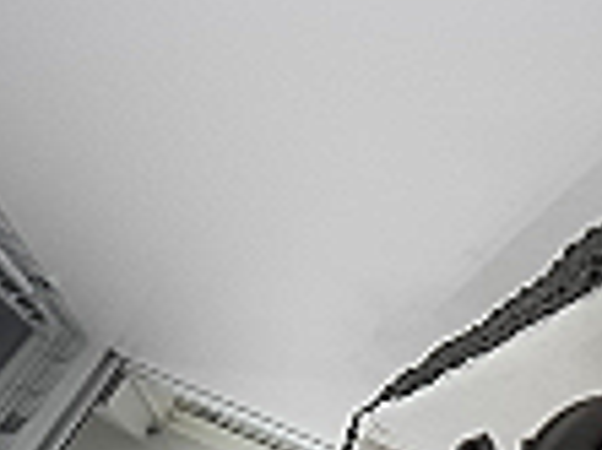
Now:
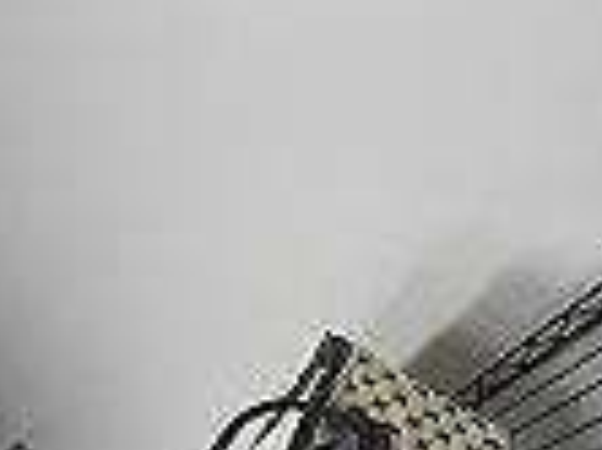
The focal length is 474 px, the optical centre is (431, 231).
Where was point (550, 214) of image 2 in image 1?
out of view
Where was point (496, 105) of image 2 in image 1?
out of view
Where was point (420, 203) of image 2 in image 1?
out of view
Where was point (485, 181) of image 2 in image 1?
out of view
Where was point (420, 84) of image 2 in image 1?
out of view
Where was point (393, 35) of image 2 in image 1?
out of view
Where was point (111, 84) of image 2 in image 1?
out of view
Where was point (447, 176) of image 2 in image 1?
out of view
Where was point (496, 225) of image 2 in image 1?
out of view
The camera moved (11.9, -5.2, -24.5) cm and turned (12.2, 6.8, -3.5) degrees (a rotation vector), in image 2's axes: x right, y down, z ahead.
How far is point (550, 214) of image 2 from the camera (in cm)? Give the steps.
In image 1: out of view, so can't triangulate
Estimated depth ≈ 41.1 cm
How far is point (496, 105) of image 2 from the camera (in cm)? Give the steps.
In image 1: out of view, so can't triangulate
Estimated depth ≈ 35.1 cm
